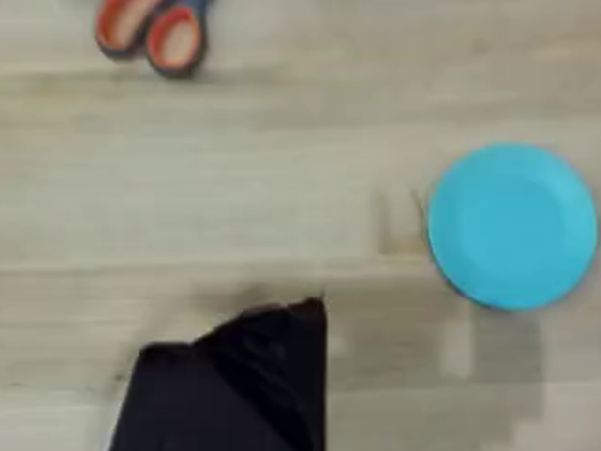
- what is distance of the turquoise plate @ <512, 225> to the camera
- 45.5cm.
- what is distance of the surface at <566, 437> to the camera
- 43.4cm.
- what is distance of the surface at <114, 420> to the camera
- 44.1cm.
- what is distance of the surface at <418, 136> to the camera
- 47.2cm.
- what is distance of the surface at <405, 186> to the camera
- 46.6cm.
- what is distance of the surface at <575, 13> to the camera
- 48.8cm.
